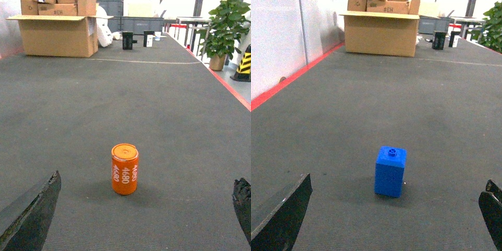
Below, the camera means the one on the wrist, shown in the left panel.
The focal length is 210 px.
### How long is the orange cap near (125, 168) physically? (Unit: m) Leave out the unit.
0.091

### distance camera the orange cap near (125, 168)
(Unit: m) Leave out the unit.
0.336

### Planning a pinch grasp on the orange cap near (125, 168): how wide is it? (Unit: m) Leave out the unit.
0.042

